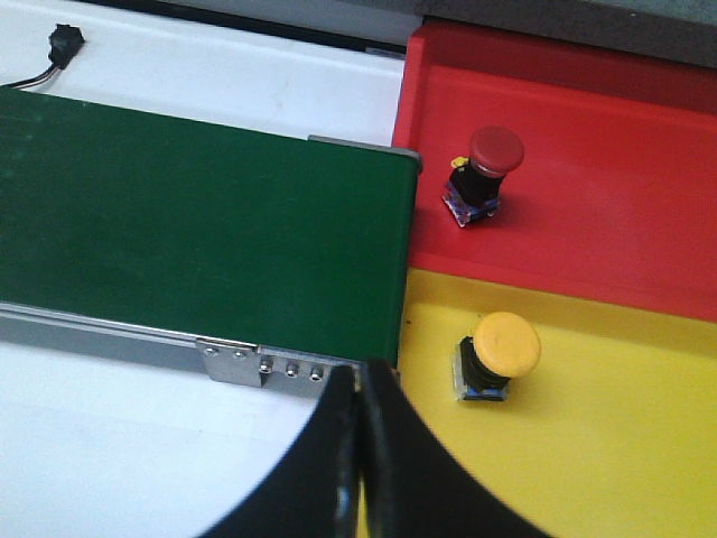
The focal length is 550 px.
### Does the gripper move away from the yellow tray @ (598,447) when it travels right?
No

### Select the object closer to the gripper's fingertips: the yellow button @ (506,342) or the red button @ (496,146).
yellow button

### which direction does the red tray @ (606,218) need to go to line up with the gripper, right or left as seen in the picture?
left

